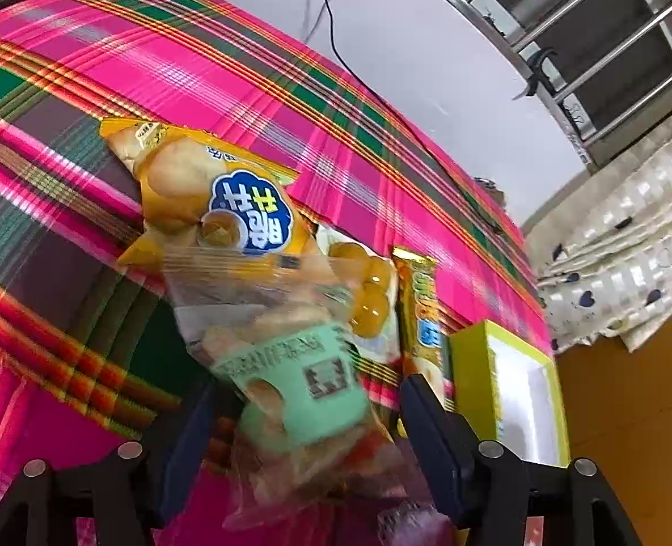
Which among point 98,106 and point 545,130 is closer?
point 98,106

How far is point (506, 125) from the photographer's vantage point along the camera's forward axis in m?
0.64

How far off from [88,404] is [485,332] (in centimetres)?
23.7

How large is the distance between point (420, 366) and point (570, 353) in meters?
1.03

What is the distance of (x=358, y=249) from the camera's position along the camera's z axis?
20.9cm

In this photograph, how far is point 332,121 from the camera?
1.053 feet

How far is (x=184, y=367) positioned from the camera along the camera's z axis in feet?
0.42

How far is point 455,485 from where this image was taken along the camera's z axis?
6.7 cm

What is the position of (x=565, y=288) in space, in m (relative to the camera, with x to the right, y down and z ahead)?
(0.606, 0.031, 0.774)

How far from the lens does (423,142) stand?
464 mm

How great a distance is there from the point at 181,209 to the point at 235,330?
50 millimetres

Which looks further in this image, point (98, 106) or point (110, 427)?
point (98, 106)

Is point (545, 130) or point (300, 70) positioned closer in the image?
point (300, 70)

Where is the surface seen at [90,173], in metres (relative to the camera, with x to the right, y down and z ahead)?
(-0.122, -0.052, 0.139)

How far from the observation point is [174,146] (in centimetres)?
12.0

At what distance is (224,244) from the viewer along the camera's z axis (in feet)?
0.40

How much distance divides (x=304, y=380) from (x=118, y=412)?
0.243 feet
